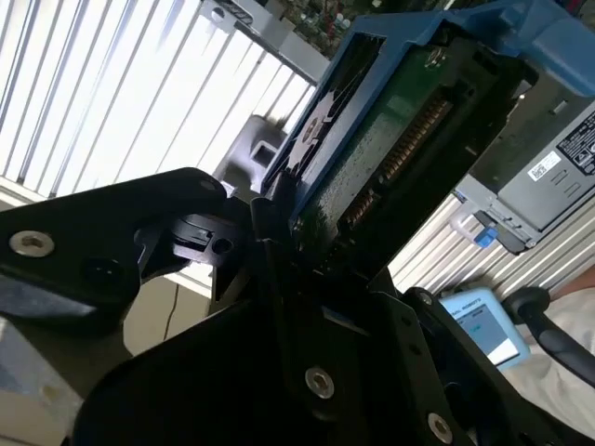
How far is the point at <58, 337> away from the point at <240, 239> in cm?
6

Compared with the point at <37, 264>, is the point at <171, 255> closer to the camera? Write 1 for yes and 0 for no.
0

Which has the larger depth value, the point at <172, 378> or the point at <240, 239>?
point at <240, 239>

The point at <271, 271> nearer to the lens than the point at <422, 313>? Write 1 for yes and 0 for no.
1

